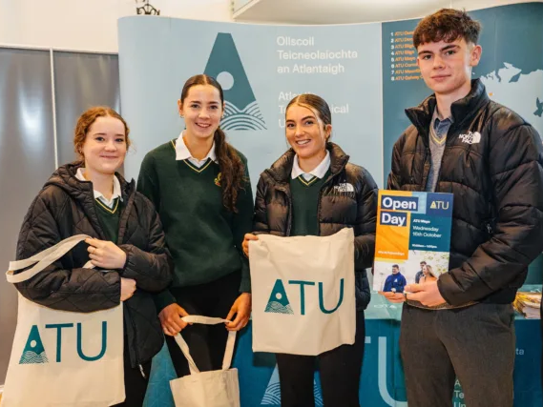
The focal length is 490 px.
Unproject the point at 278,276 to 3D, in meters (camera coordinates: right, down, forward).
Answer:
(0.03, 0.29, 1.92)

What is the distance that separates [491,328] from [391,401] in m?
1.29

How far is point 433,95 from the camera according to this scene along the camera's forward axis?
69.8 inches

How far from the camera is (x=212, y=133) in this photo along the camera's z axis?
216cm

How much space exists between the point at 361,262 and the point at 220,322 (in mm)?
670

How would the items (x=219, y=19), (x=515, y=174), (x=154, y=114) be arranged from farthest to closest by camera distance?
(x=219, y=19)
(x=154, y=114)
(x=515, y=174)

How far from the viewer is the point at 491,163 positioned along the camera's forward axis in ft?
5.14

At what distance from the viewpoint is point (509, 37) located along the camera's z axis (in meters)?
3.03

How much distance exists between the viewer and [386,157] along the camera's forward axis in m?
3.27

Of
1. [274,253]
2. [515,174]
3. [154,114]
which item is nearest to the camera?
[515,174]

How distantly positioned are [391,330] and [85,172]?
5.93 ft

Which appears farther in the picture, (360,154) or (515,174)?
(360,154)

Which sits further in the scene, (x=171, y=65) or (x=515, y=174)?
(x=171, y=65)

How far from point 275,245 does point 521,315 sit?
167cm

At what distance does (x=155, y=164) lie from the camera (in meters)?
2.12

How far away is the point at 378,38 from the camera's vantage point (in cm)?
316

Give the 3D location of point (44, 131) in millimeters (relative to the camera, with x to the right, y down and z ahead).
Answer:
(-1601, -511, 3471)

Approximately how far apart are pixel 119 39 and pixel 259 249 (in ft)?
5.88

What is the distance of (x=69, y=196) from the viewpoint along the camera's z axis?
1753mm

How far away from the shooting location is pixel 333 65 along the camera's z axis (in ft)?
10.4

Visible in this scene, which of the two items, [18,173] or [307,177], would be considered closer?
[307,177]

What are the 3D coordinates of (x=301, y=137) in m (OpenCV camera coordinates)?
(0.12, -0.27, 1.97)

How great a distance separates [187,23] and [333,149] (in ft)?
5.00
